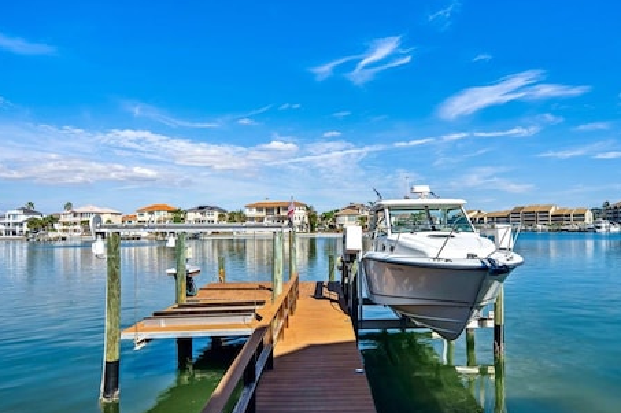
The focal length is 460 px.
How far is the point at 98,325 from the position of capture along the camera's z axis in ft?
55.6

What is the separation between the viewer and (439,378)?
1152 centimetres

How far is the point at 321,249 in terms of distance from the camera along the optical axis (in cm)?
7124

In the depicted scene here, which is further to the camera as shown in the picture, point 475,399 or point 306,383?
point 475,399

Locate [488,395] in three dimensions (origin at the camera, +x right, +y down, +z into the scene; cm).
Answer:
(406, 433, 1020)

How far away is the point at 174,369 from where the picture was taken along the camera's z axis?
1235 cm

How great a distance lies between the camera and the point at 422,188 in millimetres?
12087

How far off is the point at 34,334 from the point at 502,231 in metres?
15.4

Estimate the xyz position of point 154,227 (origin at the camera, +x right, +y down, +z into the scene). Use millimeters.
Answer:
(-2991, 412, 8828)

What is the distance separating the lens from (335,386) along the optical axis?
23.3 ft

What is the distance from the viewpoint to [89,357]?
13.1m

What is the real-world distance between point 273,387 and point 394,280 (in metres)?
4.31

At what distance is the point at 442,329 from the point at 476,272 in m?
2.08

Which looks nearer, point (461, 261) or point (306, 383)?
point (306, 383)

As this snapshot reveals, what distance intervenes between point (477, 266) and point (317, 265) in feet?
112

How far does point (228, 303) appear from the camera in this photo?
12.2 metres

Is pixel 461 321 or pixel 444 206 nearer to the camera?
pixel 461 321

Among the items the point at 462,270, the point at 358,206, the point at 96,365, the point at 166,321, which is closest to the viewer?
the point at 462,270

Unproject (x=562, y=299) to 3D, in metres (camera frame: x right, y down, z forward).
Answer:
(12.35, 4.60, 21.97)

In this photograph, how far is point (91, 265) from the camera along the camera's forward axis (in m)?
41.6

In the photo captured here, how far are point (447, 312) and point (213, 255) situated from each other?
4919cm

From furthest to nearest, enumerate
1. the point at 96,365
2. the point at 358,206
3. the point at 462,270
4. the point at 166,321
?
the point at 358,206 > the point at 96,365 > the point at 166,321 > the point at 462,270

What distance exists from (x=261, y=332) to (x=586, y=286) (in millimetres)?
26016
